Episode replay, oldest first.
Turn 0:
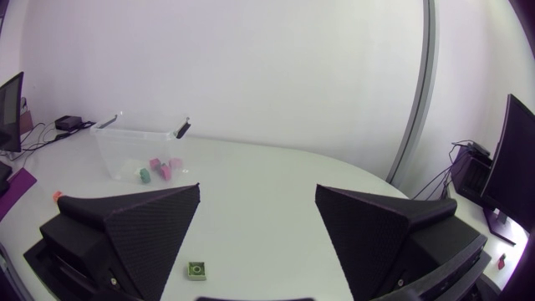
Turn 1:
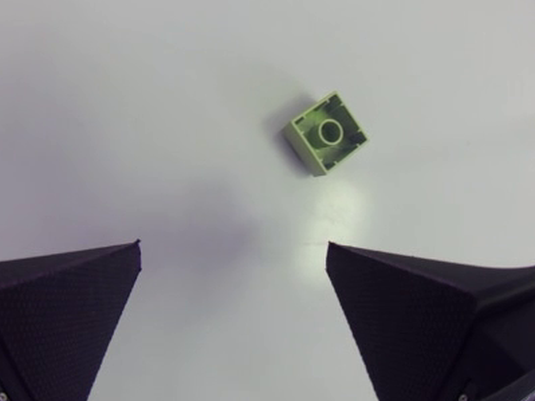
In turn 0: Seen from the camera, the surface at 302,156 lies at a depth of 77 cm.
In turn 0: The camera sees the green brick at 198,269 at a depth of 28 cm.
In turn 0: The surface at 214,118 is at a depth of 80 cm.
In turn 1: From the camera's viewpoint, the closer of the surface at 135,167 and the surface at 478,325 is the surface at 478,325.
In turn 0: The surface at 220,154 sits 71 cm from the camera.
